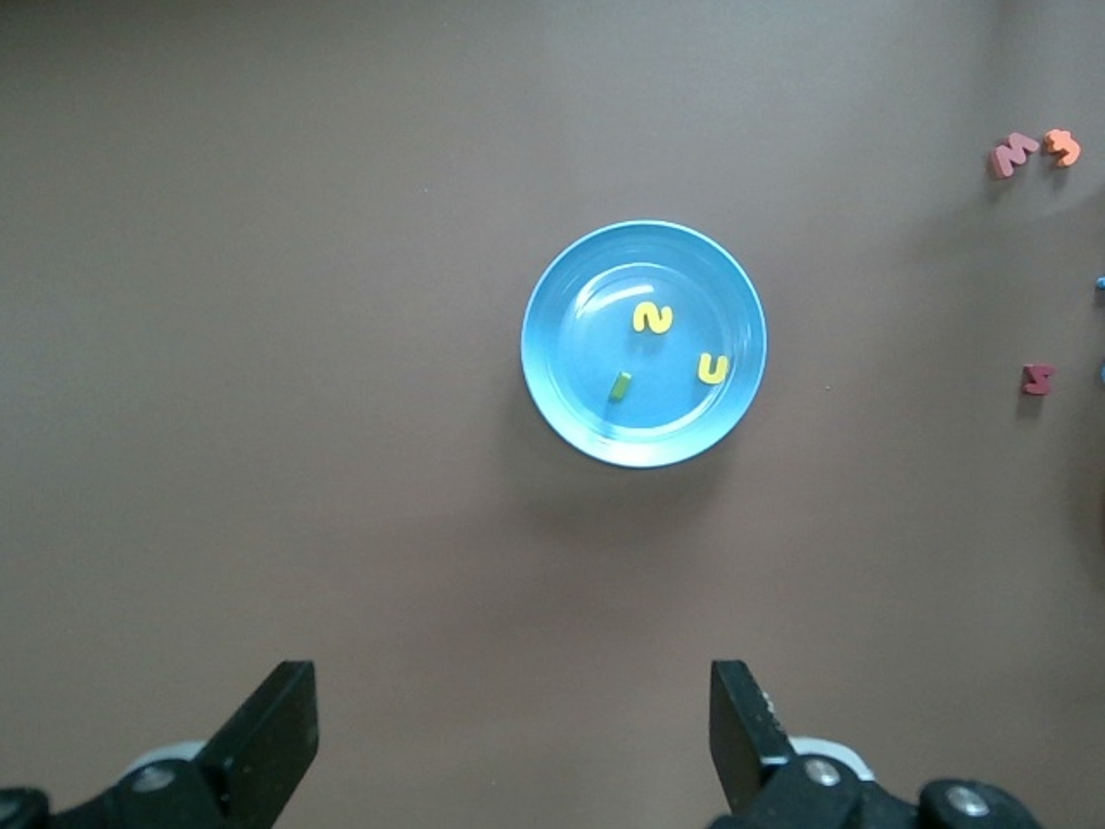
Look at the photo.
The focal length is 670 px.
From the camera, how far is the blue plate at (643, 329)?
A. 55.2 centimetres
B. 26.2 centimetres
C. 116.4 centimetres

A.

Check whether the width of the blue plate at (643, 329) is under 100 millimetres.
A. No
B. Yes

A.

